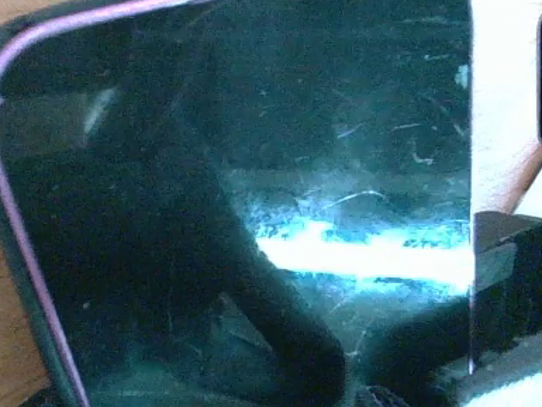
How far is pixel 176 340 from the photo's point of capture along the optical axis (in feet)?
0.27

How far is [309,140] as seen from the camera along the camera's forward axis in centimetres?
8.7

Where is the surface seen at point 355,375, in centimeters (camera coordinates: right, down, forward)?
(1.5, 3.2, 10.3)

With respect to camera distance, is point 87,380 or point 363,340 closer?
point 87,380

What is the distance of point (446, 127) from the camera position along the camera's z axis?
0.10m

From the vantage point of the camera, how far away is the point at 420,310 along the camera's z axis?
0.11 m

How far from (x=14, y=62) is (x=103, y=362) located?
4.3 cm

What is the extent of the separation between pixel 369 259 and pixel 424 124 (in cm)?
2.5

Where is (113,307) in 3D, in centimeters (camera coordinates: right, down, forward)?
(-2.2, 1.5, 7.6)

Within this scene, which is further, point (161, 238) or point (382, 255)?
point (382, 255)

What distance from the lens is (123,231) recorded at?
7.4 cm

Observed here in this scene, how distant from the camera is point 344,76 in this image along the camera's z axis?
8.7 cm

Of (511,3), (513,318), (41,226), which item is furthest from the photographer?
(511,3)

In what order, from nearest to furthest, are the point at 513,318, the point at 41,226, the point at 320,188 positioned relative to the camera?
1. the point at 41,226
2. the point at 320,188
3. the point at 513,318

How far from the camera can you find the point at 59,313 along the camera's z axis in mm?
72

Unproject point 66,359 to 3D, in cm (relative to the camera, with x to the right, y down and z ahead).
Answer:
(-2.9, 2.2, 7.4)

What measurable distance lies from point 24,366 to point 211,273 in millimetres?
35

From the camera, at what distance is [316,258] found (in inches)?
3.65

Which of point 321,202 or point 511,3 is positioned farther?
point 511,3

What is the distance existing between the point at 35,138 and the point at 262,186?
0.03 meters

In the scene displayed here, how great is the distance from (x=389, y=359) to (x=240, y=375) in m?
0.03

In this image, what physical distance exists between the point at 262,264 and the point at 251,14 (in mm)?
37

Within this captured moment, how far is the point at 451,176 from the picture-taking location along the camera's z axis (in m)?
0.10
